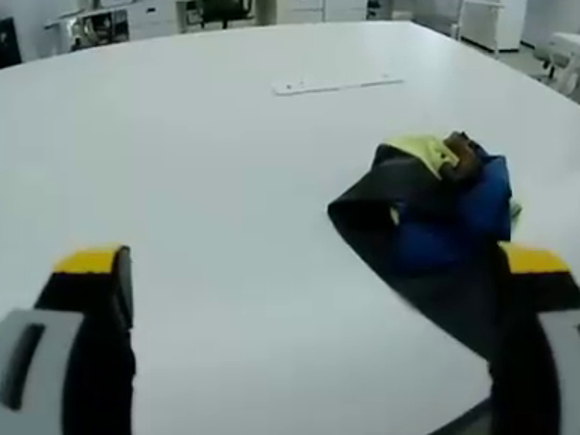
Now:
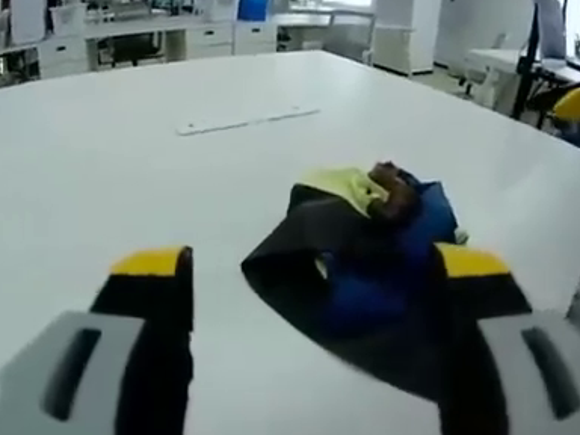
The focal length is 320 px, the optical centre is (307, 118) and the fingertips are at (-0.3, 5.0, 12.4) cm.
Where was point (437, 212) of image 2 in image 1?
[497, 181]
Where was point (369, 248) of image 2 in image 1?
[436, 205]
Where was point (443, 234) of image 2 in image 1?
[499, 203]
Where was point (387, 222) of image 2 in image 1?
[453, 184]
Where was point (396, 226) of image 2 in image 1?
[461, 188]
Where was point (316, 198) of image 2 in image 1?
[397, 157]
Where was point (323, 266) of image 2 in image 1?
[396, 214]
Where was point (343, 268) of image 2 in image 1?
[413, 218]
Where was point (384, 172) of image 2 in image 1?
[457, 141]
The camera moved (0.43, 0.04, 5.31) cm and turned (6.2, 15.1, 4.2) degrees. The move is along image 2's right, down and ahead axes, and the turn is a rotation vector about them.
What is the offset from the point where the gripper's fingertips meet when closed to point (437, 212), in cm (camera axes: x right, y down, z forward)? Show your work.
Same point in image 1: (497, 181)
Lens distortion: too large to triangulate
Depth ≈ 27.6 cm
Right of the camera ≈ 12.3 cm
Down from the camera ≈ 8.9 cm
From the fingertips = (right, down, depth) - fingertips = (12.3, 8.9, 27.6) - (-0.3, 5.0, 12.4) = (12.6, 3.9, 15.2) cm
Between the fingers? no
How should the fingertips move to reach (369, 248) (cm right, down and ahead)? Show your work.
Same point in image 1: (436, 205)
Lens distortion: too large to triangulate
Depth ≈ 25.5 cm
Right of the camera ≈ 5.3 cm
Down from the camera ≈ 11.1 cm
From the fingertips = (right, down, depth) - fingertips = (5.3, 11.1, 25.5) - (-0.3, 5.0, 12.4) = (5.6, 6.1, 13.1) cm
Between the fingers? no
